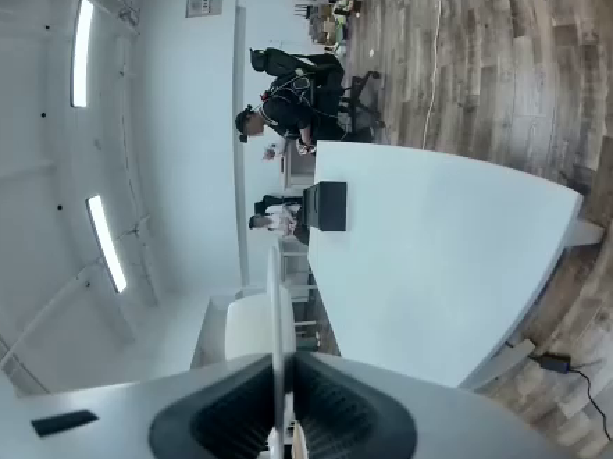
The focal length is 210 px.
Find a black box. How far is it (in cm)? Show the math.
Position in the image: (327, 198)
Edges: (324, 181), (324, 230)
Size in pixels = 230 - 181 = 49 px
True size ~ 12.8 cm
Depth = focal length * true size / size in pixels = 210 * 12.8 / 49 = 54.9 cm
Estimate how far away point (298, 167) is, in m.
3.06
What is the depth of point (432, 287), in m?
0.25
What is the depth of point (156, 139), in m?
2.56
